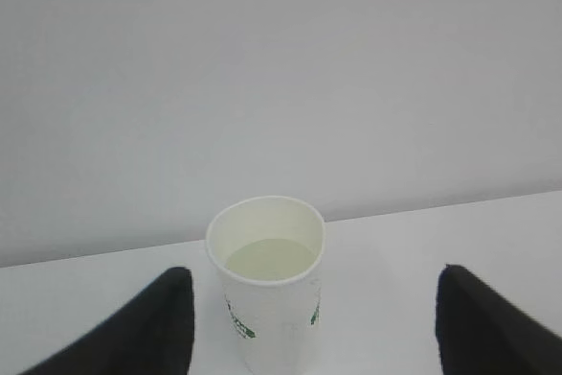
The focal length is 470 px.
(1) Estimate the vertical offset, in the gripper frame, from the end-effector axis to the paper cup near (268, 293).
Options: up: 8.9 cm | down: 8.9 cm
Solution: down: 8.9 cm
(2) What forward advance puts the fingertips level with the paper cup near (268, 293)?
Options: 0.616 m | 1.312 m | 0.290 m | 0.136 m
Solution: 0.136 m
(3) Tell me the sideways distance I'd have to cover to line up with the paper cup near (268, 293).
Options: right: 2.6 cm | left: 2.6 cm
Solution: left: 2.6 cm
